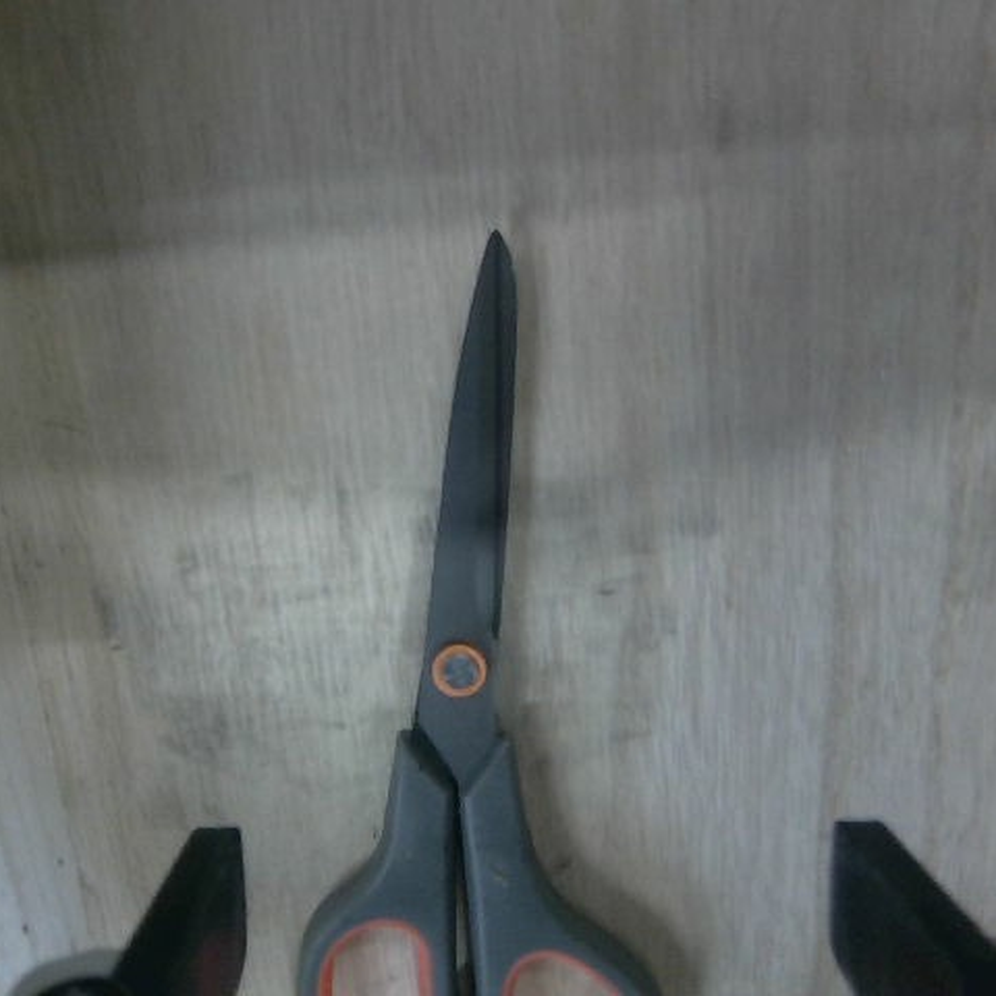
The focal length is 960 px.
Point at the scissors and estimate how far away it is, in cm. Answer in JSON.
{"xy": [455, 824], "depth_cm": 19.5}
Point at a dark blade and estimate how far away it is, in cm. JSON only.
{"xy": [474, 513], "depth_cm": 18.2}
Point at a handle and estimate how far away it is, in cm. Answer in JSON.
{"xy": [403, 891], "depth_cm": 19.6}
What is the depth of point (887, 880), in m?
0.127
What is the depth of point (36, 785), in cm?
18.9
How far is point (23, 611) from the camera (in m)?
0.190
